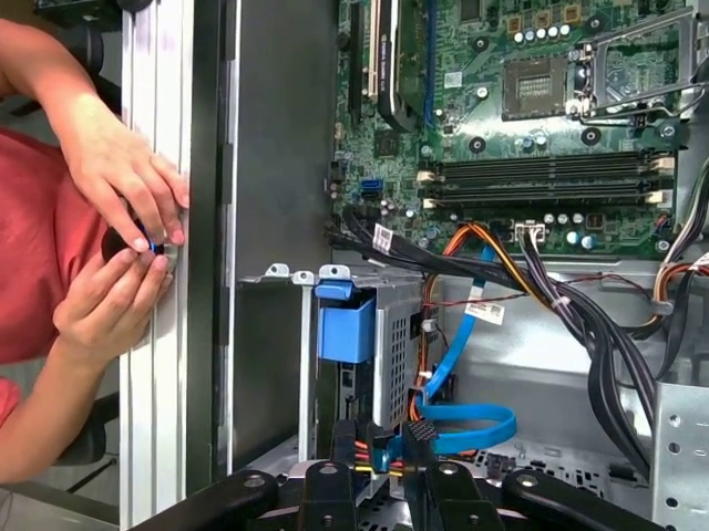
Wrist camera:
Query: Which one is closer up, point (50, 117) or point (533, 128)?
Options: point (50, 117) | point (533, 128)
Result: point (533, 128)
Query: From point (533, 128), how far is point (633, 226)?
Options: 189 mm | 378 mm | 94 mm
Result: 94 mm
Query: Which is nearer to us in this shot, point (632, 498) or point (75, 219)?
Options: point (75, 219) | point (632, 498)
Result: point (632, 498)
Query: What depth does the camera see point (633, 226) at?
Options: 203 mm | 143 mm | 404 mm | 286 mm
Result: 286 mm
Query: distance from point (670, 252) to point (75, 219)?
Options: 293 mm | 458 mm | 187 mm | 718 mm
Result: 718 mm
Query: If I'm looking through this camera, how far away is point (670, 252)?
Options: 1183 mm | 268 mm | 128 mm | 563 mm
Result: 268 mm
Query: Estimate the camera's range to point (600, 315).
Options: 511 mm | 245 mm
Result: 245 mm
